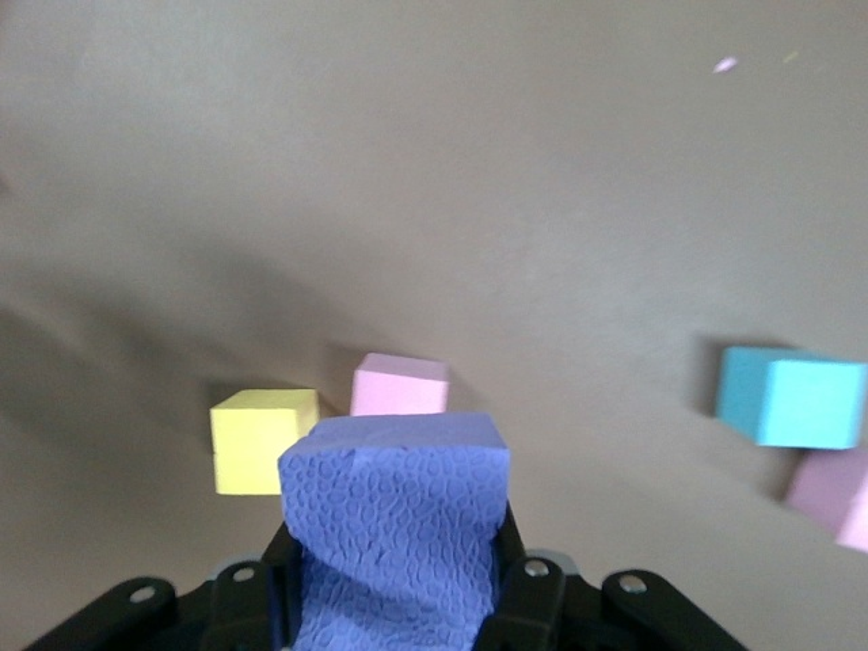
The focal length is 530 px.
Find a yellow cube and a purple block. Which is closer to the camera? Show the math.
Yellow cube: at (258, 423), depth ≈ 35.7 cm
Purple block: at (396, 498), depth ≈ 12.7 cm
Comparison: 12.7 < 35.7
Closer to the camera: purple block
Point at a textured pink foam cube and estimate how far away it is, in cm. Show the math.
Pixel: (393, 385)
Edges: (354, 383), (448, 383)
Size in pixels = 448 − 354 = 94 px
Real size ≈ 6.2 cm
Depth = focal length × real size ÷ size in pixels = 530 × 6.2 ÷ 94 = 35.0 cm
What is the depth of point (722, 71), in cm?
38.0
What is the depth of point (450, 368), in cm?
41.1
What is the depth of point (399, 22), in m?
0.382
